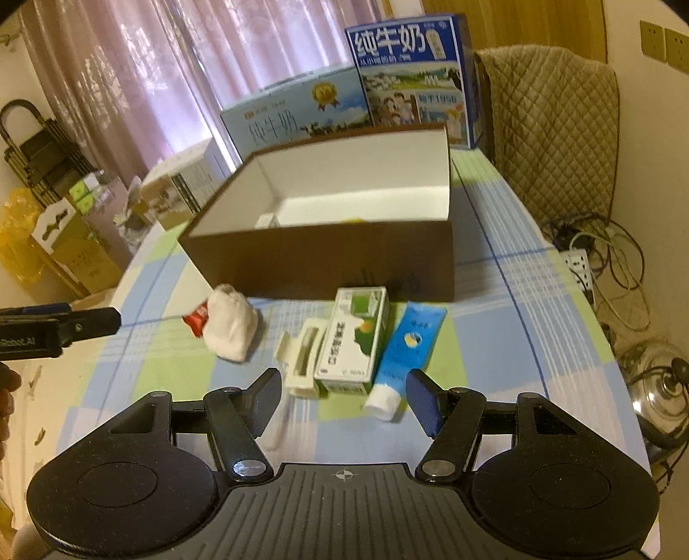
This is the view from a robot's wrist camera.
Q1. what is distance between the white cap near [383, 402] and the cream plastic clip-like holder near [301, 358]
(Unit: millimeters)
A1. 102 mm

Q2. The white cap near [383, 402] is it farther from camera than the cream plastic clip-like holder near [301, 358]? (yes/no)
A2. No

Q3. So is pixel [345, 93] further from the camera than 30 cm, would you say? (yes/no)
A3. Yes

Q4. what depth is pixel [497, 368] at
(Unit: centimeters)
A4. 28.0 cm

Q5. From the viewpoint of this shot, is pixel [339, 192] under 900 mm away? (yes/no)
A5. Yes

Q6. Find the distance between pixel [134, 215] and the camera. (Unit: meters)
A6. 1.088 m

